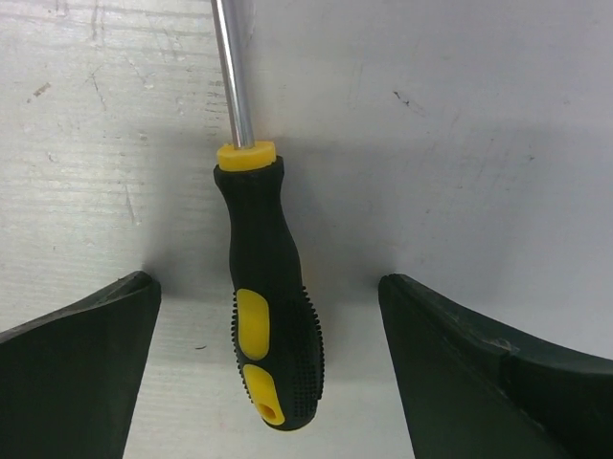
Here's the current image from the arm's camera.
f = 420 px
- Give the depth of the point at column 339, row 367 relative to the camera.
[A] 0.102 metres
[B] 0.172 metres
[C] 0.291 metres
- B
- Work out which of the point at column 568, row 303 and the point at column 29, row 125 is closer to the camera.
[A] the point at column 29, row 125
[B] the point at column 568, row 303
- A
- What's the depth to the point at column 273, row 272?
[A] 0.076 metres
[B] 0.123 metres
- B
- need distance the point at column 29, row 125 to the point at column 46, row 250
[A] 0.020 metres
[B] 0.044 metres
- B
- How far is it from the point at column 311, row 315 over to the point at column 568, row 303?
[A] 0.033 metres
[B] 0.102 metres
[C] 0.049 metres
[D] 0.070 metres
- B
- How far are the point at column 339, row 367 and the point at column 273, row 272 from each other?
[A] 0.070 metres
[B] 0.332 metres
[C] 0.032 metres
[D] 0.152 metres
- A
